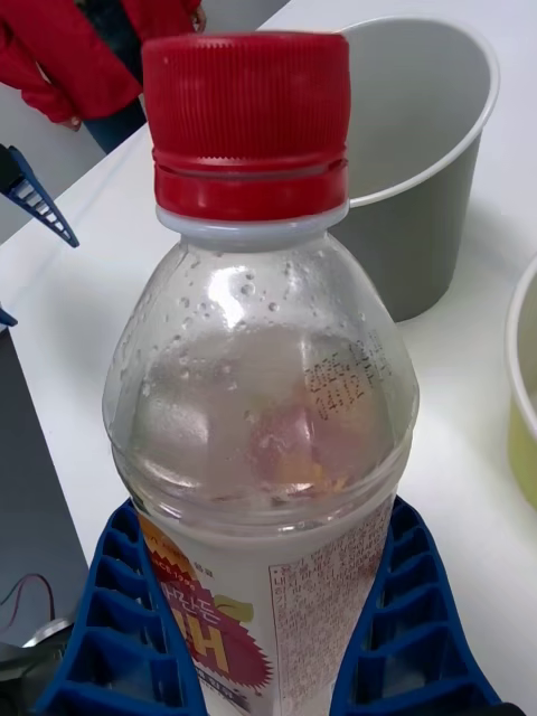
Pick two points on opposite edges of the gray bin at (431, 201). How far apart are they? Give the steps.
True span ~ 27.0 cm
Edges: (406, 319), (423, 19)
Apparent span = sqrt((423 - 406)**2 + (319 - 19)**2) = 300 px
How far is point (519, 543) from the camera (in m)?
0.377
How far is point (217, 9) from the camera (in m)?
1.212
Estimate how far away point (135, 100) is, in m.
1.064
